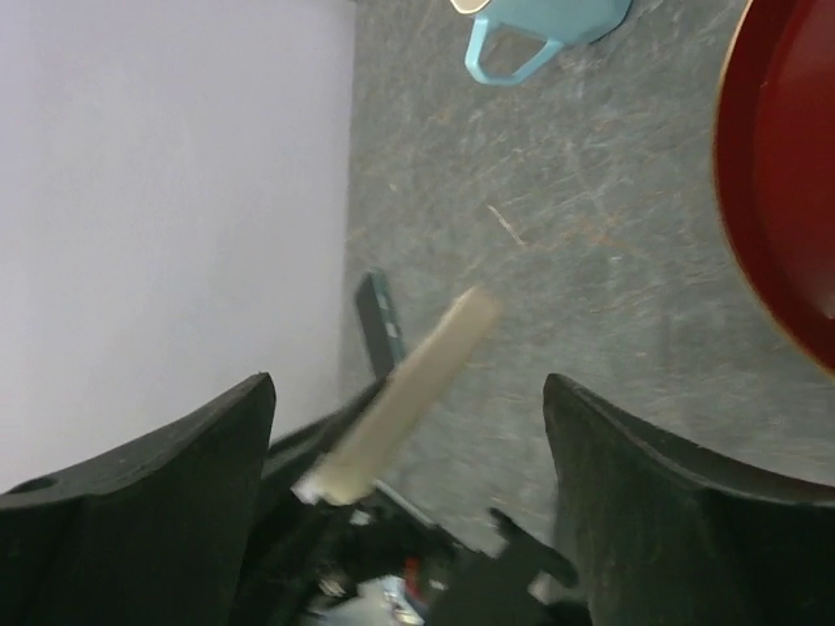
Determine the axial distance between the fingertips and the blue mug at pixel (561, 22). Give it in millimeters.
283 mm
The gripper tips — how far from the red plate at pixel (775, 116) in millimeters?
257 mm
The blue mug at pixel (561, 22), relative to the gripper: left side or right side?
right
